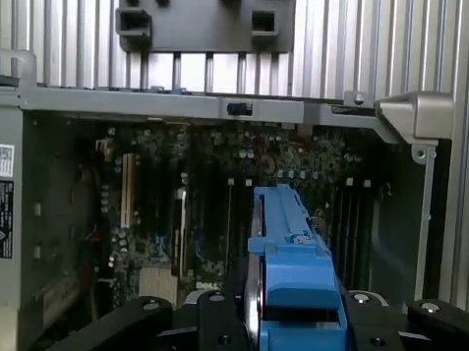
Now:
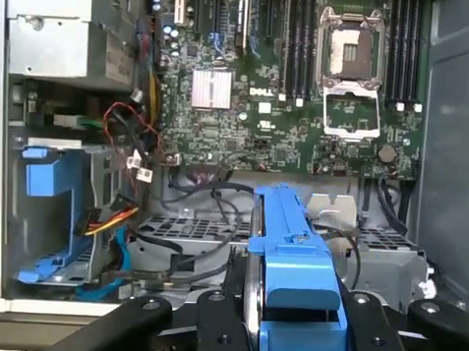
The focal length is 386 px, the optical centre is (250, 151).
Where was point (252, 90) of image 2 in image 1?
[198, 284]
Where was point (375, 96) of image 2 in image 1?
hidden
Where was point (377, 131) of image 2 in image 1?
hidden
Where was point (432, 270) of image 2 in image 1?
out of view
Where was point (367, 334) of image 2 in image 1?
on the gripper
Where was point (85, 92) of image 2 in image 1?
hidden
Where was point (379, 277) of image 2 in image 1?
out of view
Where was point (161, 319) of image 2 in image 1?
on the gripper
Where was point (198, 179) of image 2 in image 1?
out of view
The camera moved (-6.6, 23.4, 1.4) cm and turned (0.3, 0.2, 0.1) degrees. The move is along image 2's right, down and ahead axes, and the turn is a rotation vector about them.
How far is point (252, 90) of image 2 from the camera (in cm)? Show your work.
Same point in image 1: (198, 284)
Lens distortion: small
Corrected for the turn = (198, 284) rotated by (-0.3, -0.2, -0.1) degrees = (197, 286)
Parallax in y = 286 - 90 = 196 px
Pixels from centre = 286 - 151 = 135 px
Depth = (focal length * move down - pixels from centre * move ahead) / parallax = (386 * 23.4 - 135 * 1.4) / 196 = (9032.4 - 189) / 196 = 8843.4 / 196 = 45.1 cm
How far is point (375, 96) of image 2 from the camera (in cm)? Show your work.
Same point in image 1: hidden, so can't triangulate
Depth ~ 43.7 cm
